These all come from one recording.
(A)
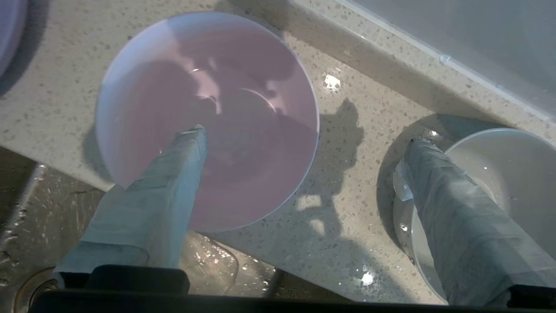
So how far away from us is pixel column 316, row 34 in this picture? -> Approx. 0.195 m
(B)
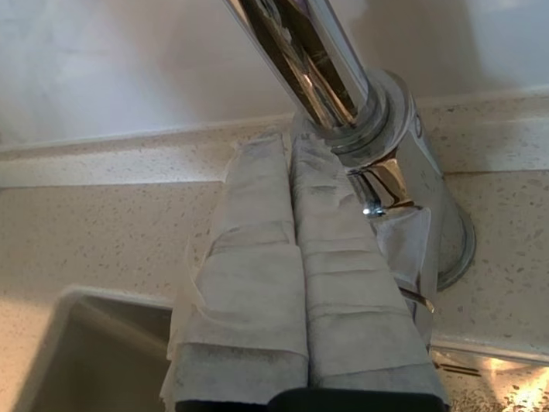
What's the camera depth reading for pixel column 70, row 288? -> Approx. 0.370 m
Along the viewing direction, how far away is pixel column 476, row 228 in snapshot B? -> Approx. 0.253 m
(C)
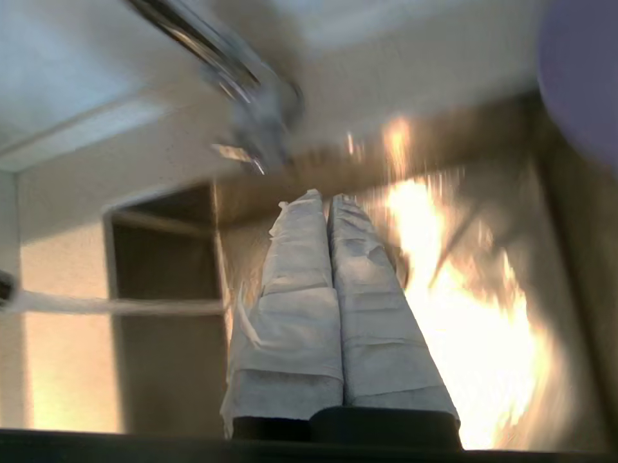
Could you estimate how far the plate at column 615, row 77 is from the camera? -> Approx. 0.308 m
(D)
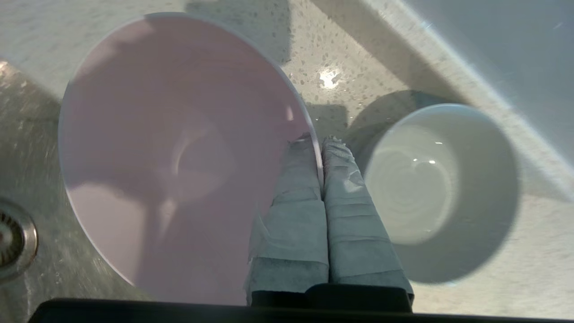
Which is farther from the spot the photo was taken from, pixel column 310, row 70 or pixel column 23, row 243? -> Pixel column 23, row 243
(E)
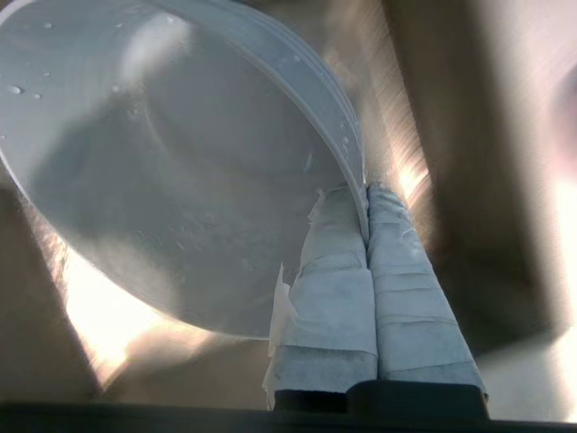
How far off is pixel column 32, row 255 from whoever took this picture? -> Approx. 0.474 m
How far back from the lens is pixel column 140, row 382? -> Approx. 0.509 m
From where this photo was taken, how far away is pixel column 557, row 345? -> Approx. 0.324 m
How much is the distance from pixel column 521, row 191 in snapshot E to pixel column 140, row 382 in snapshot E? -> Approx. 0.493 m
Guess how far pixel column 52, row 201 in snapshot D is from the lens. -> Approx. 0.386 m
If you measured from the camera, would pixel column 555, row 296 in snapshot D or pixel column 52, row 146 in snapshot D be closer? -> Pixel column 555, row 296 in snapshot D
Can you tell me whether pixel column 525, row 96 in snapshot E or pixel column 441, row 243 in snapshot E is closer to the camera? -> Pixel column 525, row 96 in snapshot E
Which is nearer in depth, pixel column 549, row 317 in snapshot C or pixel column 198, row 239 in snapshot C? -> Pixel column 549, row 317 in snapshot C
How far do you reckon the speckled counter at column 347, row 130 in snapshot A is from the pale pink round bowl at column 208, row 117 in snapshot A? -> Approx. 0.106 m
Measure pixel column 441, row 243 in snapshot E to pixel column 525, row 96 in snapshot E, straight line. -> Approx. 0.214 m
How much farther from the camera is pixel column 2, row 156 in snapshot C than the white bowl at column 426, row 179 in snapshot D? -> 0.294 m
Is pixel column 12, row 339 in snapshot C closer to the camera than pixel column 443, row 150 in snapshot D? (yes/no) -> No
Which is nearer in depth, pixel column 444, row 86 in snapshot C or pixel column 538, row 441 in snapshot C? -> Pixel column 444, row 86 in snapshot C
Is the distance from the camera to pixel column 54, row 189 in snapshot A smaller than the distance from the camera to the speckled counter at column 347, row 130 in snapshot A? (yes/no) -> No
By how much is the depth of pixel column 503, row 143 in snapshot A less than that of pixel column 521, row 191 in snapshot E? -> 0.125 m
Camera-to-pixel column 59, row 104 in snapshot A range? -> Approx. 0.206 m
